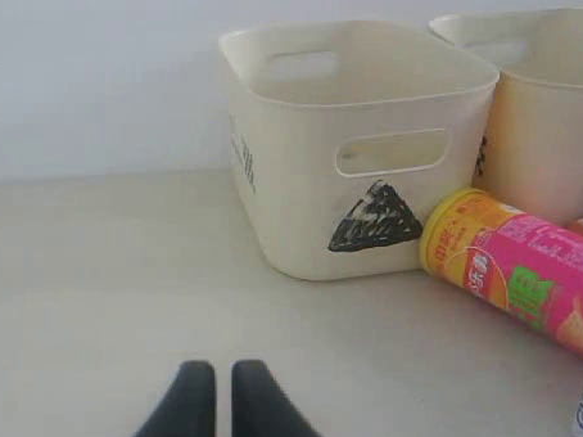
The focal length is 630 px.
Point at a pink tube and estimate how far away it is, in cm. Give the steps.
Pixel: (543, 282)
Edge pixels: (518, 318), (567, 230)
Size in the image = √((567 − 518)² + (318 − 230)²) = 101 px
Physical size ≈ 6.3 cm
Depth = focal length × physical size ÷ size in the image = 630 × 6.3 ÷ 101 = 39.3 cm
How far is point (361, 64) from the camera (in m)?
0.634
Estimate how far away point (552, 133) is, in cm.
43.1
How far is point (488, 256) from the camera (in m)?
0.427
